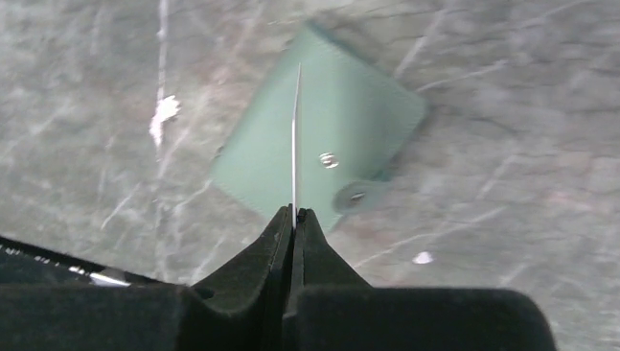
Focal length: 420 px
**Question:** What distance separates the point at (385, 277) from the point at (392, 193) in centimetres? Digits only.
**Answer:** 5.9

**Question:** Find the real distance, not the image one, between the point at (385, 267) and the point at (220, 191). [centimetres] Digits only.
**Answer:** 11.2

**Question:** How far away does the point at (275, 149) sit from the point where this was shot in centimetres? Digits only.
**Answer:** 22.3

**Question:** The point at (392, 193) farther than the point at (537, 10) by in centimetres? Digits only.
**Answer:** 5.0

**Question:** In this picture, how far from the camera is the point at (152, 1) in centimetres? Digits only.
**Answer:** 21.8

